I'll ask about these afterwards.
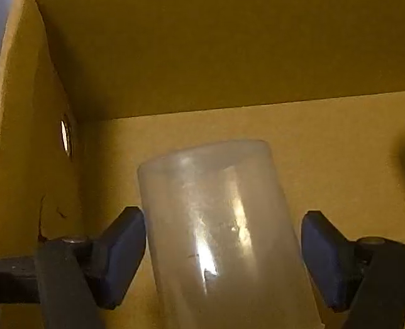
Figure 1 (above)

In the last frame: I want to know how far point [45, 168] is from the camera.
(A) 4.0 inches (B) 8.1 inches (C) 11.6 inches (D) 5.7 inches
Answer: B
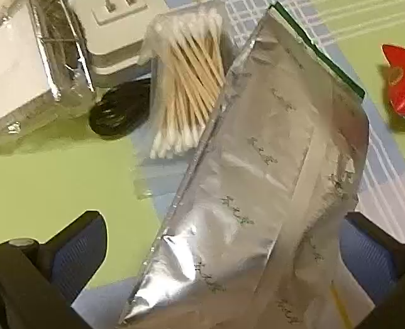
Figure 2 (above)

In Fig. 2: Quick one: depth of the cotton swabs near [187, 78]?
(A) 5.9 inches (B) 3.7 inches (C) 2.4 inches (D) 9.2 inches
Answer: D
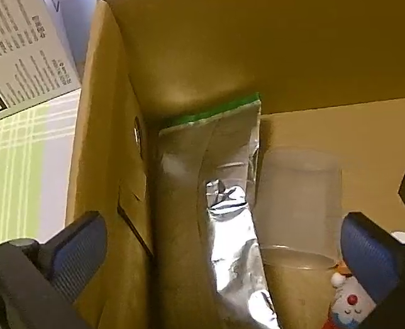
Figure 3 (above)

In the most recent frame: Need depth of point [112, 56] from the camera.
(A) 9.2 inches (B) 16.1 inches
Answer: A
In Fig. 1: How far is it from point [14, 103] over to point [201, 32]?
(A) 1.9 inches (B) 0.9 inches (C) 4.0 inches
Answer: C
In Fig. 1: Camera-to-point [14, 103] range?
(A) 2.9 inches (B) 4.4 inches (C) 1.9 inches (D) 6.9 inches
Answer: D
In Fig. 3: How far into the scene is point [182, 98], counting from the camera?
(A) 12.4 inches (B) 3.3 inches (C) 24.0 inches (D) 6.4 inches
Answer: A
